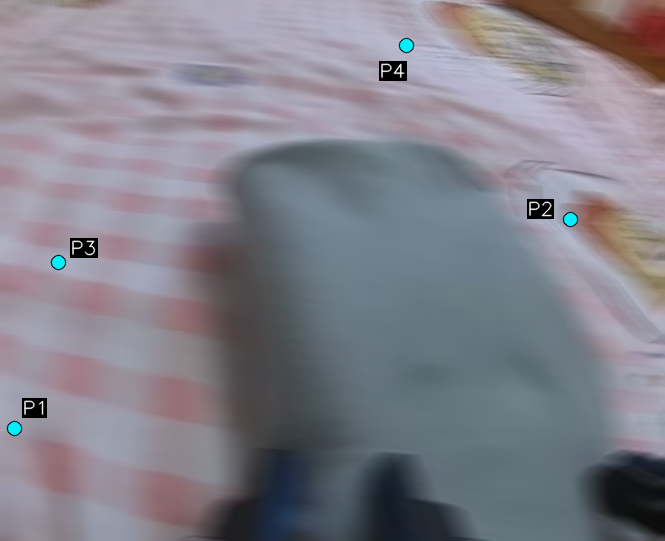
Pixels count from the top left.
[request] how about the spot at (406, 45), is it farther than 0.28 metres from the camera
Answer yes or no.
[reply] Yes.
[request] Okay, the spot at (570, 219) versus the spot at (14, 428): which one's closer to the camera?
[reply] The spot at (14, 428).
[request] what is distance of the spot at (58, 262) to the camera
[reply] 0.163 metres.
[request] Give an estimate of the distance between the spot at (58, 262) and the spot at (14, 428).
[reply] 0.077 metres.
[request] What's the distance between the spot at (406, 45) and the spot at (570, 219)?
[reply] 0.385 metres.
